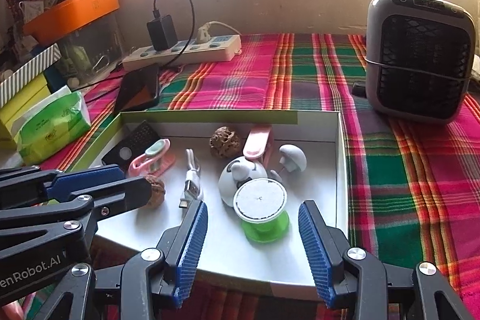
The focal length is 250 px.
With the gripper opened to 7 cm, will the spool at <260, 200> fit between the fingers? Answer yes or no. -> yes
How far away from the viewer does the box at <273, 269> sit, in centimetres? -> 14.6 cm
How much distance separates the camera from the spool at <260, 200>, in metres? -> 0.152 m
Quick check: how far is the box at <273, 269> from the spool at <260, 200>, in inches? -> 1.9 in
